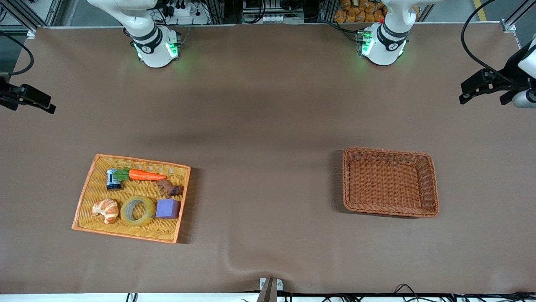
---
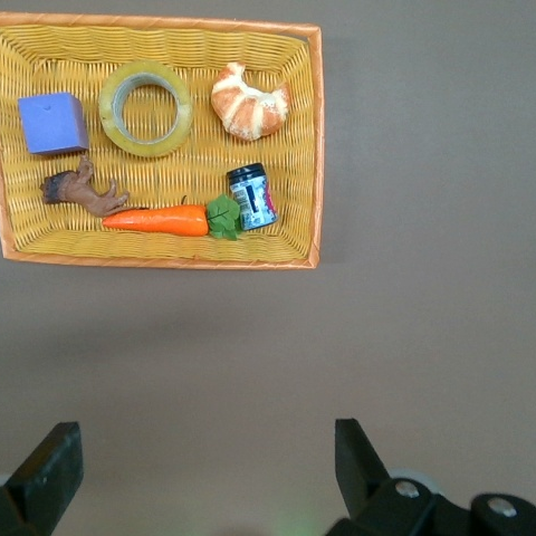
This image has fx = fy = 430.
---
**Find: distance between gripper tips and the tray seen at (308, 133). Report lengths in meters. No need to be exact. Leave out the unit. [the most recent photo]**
0.44

